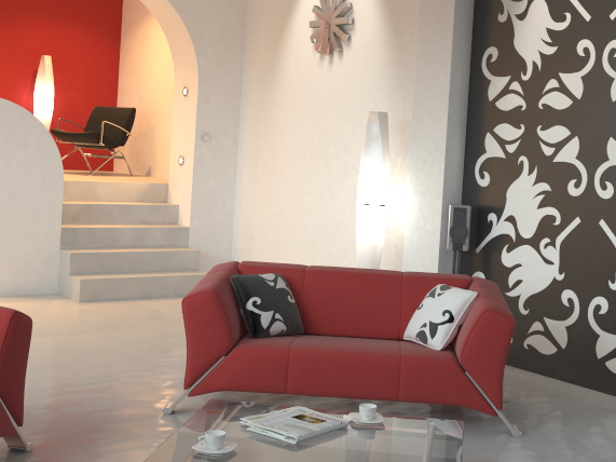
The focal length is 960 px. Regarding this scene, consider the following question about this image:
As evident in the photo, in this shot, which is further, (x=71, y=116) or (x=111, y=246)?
(x=71, y=116)

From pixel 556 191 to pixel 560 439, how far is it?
1.97m

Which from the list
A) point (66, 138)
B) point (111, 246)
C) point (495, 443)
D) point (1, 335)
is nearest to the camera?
point (1, 335)

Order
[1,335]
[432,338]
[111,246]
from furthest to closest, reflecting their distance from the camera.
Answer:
[111,246] > [432,338] > [1,335]

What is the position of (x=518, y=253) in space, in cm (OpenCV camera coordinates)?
(150, 16, 674)

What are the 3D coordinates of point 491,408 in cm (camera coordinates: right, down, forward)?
(98, 94, 511)

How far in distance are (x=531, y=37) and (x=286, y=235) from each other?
11.1 ft

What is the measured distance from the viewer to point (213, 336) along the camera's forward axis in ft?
17.0

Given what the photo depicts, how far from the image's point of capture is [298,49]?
898cm

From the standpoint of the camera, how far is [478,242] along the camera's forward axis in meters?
7.07

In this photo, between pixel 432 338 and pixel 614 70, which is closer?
pixel 432 338

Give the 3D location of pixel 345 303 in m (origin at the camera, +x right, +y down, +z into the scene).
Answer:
(0.23, 0.43, 5.75)

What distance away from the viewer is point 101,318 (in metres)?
7.83

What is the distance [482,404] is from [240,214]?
201 inches

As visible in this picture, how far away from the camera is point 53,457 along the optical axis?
451 centimetres

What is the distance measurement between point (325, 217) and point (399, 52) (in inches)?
66.9

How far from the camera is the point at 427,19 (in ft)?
23.6

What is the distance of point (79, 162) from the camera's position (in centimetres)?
1207

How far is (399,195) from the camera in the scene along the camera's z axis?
25.6 feet

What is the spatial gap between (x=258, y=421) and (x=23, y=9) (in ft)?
28.7

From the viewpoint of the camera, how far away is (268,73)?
9404 mm

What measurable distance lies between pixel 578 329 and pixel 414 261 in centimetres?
149
